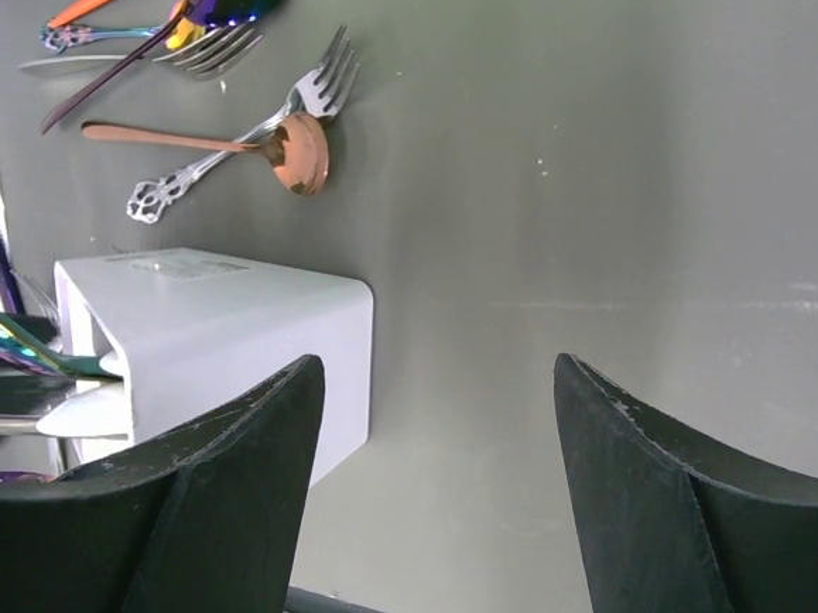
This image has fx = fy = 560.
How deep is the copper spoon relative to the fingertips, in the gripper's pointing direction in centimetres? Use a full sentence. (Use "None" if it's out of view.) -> The axial distance from the jaws to the copper spoon is 13.8cm.
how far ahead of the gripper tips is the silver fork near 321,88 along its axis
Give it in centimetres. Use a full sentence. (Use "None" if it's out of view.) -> Counting only the direction the gripper points, the silver fork near 321,88 is ahead of the jaw tips by 16.6cm.
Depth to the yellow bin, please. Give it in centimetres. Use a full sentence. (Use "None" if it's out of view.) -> None
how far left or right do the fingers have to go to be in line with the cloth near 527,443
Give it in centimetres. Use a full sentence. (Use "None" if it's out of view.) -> None
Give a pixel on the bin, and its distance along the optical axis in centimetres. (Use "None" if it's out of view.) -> 242,322, 20.5cm
